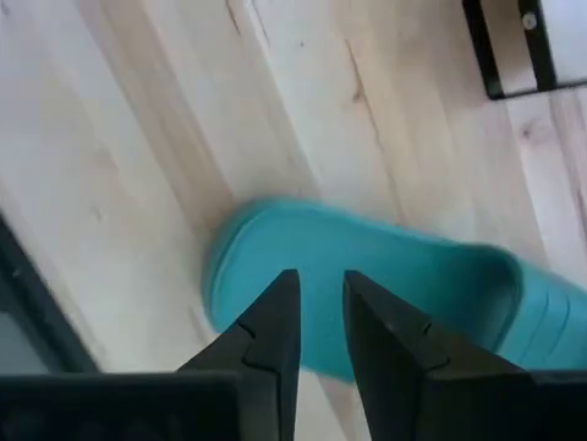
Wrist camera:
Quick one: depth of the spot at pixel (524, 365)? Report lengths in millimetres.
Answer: 213 millimetres
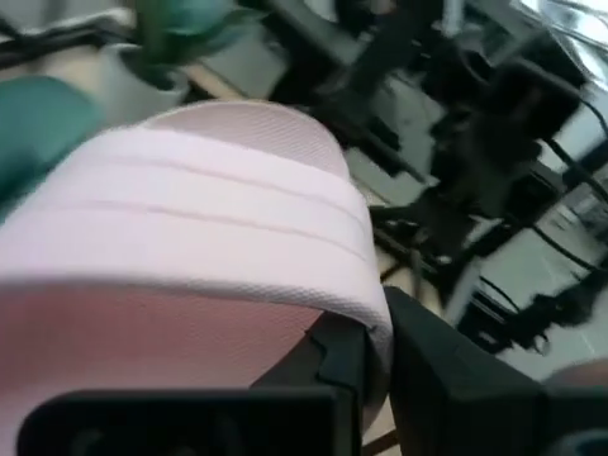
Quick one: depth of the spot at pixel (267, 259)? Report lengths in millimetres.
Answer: 83 millimetres
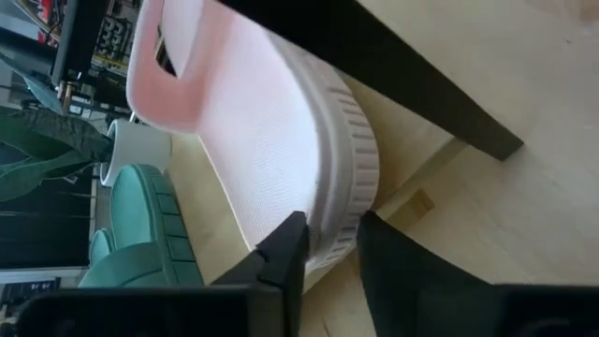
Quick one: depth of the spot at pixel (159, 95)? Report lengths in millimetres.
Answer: 187 millimetres
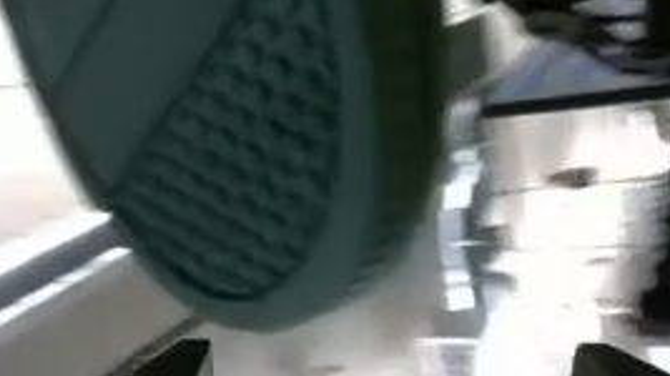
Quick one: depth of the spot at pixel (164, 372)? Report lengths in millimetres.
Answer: 92 millimetres
